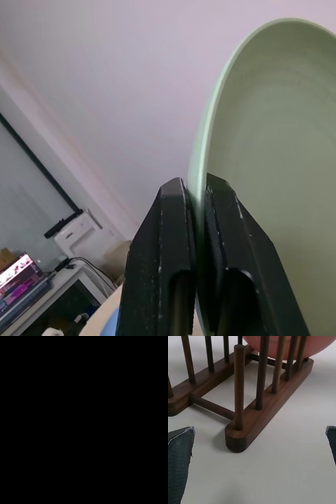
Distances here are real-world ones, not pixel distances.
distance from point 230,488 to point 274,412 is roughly 10 centimetres
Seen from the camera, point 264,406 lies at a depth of 21 centimetres.
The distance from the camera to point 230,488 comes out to 15 centimetres.
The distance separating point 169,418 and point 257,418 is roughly 10 centimetres.
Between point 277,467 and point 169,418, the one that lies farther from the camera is point 169,418.
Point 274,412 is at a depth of 22 centimetres.
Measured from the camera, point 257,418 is 19 centimetres away.
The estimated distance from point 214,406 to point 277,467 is 10 centimetres.
